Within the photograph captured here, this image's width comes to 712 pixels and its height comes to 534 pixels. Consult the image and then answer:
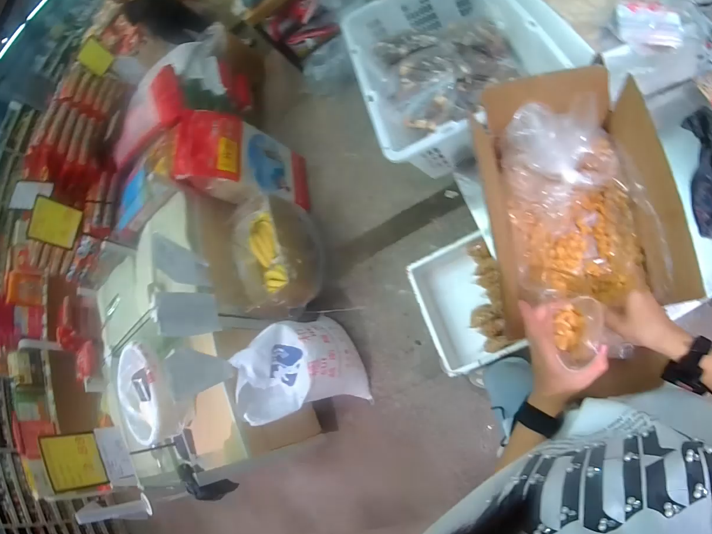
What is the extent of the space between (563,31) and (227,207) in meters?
1.36

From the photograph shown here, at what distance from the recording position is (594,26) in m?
0.46

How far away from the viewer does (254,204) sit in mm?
1522

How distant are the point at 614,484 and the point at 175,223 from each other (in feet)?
5.03

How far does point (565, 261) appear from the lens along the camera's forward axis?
1.764ft

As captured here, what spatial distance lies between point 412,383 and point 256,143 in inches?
51.17

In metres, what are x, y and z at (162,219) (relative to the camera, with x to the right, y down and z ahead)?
(-0.810, -0.185, 1.327)

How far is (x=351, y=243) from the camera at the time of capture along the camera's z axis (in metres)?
1.67

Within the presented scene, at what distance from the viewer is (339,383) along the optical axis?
141.0 cm

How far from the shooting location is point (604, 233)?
1.634 ft

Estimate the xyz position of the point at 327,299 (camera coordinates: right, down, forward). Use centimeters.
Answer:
(-13.8, 15.4, 173.4)

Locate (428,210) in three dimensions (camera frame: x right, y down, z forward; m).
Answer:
(0.306, -0.243, 1.519)

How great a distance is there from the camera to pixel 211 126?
1401mm

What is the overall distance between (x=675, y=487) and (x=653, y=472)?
24mm

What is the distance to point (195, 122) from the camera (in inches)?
53.79

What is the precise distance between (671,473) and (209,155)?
1.61m

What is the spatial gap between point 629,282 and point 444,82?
47.8 cm

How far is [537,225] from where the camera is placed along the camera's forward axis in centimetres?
55.6
